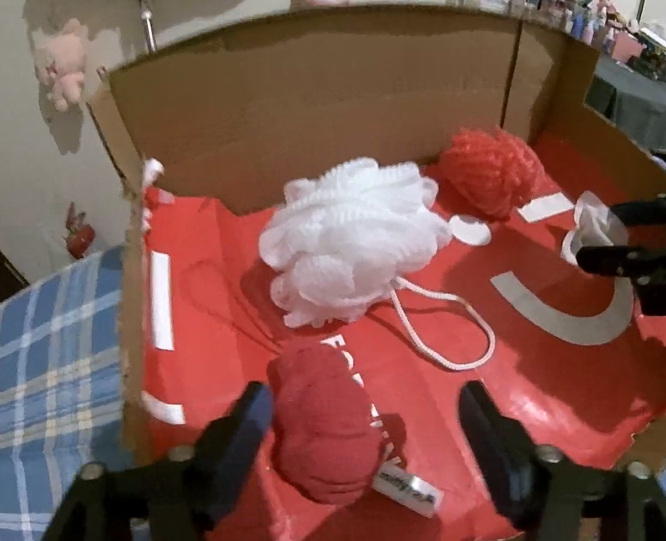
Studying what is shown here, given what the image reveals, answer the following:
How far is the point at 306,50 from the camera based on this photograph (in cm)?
17.0

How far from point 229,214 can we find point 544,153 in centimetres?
29.5

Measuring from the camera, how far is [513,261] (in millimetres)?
203

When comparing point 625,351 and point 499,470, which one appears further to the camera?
point 625,351

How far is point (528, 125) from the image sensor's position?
10.28 inches

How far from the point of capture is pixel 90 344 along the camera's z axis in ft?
0.62

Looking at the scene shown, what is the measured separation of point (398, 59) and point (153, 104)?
154 millimetres

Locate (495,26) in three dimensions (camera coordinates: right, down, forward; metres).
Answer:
(0.112, -0.184, 0.180)

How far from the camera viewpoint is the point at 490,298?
18.4 cm

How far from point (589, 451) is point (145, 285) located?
0.782ft

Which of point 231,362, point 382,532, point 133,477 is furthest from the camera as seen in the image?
point 231,362

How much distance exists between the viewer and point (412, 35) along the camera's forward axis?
0.18 meters

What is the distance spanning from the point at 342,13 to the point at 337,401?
206 millimetres

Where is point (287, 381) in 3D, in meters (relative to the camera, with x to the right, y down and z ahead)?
(-0.020, 0.047, 0.139)

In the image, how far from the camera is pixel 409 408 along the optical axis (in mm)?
150

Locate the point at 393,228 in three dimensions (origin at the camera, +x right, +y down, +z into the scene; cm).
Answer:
(2.5, -1.8, 14.0)

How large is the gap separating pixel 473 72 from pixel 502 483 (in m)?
0.26

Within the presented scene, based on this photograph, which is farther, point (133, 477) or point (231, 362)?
point (231, 362)

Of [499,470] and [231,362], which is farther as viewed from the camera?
[231,362]

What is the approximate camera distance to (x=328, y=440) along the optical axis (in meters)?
0.12

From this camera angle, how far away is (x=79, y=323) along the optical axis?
7.93 inches

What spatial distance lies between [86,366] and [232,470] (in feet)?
0.58

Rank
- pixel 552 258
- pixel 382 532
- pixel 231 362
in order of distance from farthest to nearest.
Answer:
1. pixel 552 258
2. pixel 231 362
3. pixel 382 532
